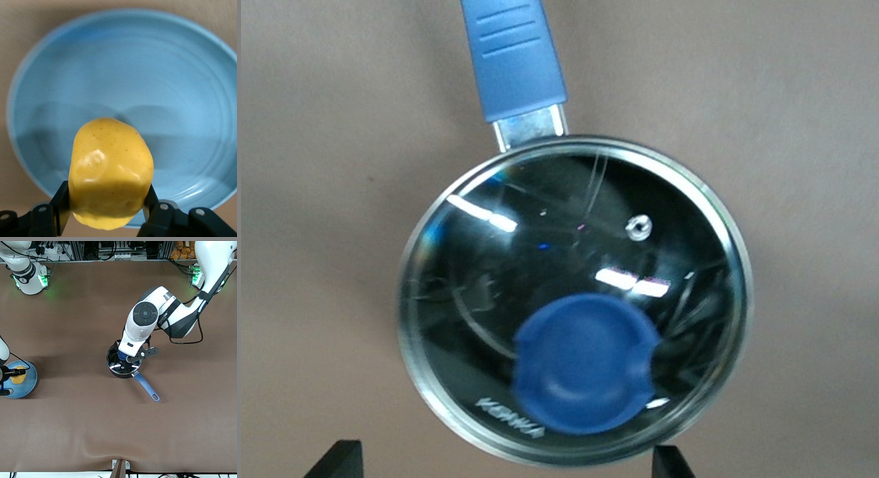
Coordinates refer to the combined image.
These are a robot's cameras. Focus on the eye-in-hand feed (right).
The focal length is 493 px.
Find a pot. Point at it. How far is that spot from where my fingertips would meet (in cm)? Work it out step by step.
Where the fingertips would meet: at (508, 473), depth ≈ 16.4 cm
Pot: at (576, 298), depth ≈ 19.8 cm
Ahead = object depth - fingertip depth = 19.8 - 16.4 = 3.4 cm
Right of the fingertips ≈ 2.5 cm
Down from the fingertips ≈ -5.8 cm
Distance = √(ahead² + right² + down²) = √(3.4² + 2.5² + (-5.8)²) = 7.2 cm
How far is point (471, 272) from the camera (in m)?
0.237
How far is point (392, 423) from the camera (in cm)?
35.2
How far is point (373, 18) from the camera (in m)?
0.270
